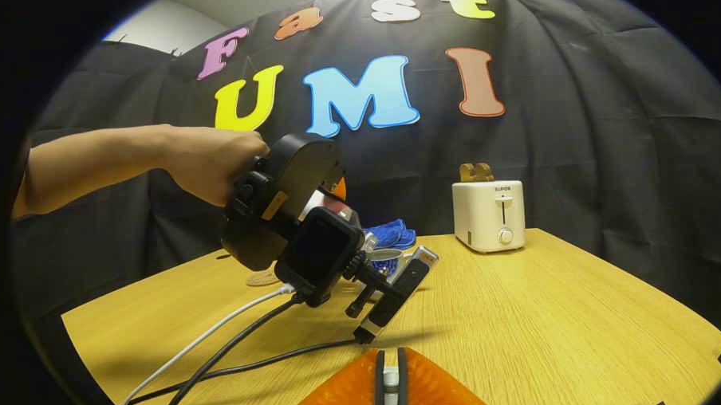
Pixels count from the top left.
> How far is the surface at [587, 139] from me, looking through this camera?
~0.530 m
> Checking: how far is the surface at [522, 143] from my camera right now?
~0.653 m
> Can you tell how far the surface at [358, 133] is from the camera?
~0.736 m
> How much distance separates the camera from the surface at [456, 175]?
~0.694 m
